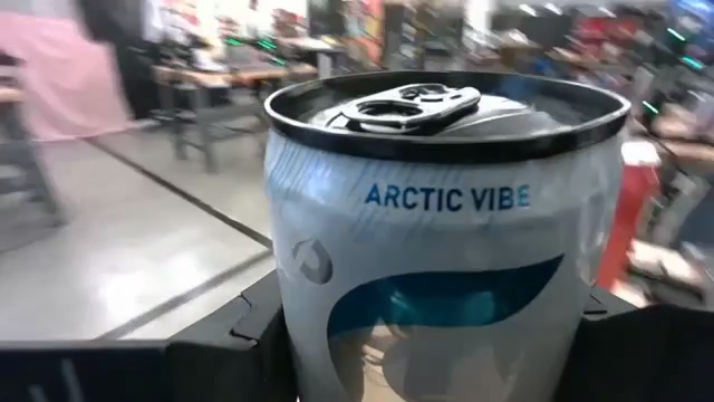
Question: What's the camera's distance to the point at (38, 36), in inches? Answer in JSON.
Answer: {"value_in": 126.0}

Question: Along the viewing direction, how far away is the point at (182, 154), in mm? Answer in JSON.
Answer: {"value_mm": 3378}

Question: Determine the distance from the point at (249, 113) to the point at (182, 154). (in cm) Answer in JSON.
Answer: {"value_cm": 77.7}

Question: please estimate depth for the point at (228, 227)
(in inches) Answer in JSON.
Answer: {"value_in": 90.0}

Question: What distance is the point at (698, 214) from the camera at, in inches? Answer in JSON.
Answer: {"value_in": 55.0}

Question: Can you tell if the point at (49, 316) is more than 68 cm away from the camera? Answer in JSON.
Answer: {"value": true}

